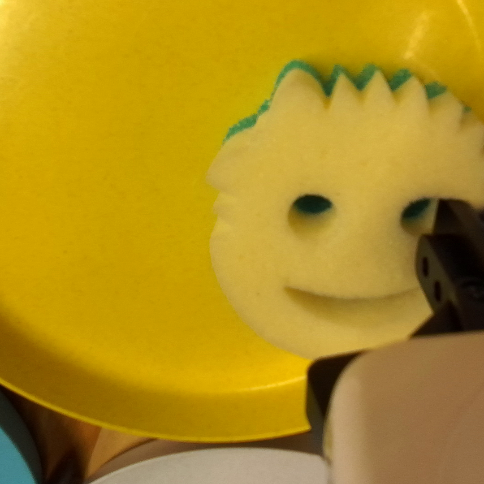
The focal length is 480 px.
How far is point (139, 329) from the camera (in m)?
0.219
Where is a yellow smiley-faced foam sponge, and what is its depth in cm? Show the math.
Pixel: (338, 165)
Edges: (255, 331), (423, 85)
Span in the image = √((423 − 255)² + (331 − 85)²) = 298 px
Real span ≈ 9.5 cm
Distance = focal length × real span ÷ span in the image = 480 × 9.5 ÷ 298 = 15.3 cm
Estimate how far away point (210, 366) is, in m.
0.230
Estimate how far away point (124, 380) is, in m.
0.228
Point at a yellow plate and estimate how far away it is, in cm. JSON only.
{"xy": [45, 113], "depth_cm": 17.2}
